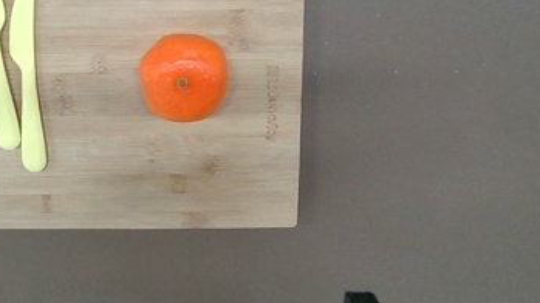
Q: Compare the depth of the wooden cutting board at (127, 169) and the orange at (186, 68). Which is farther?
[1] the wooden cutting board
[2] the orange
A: [1] the wooden cutting board
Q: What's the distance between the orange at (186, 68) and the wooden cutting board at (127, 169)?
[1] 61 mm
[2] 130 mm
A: [2] 130 mm
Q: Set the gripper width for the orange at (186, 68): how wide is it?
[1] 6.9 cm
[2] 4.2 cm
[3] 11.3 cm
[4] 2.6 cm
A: [1] 6.9 cm
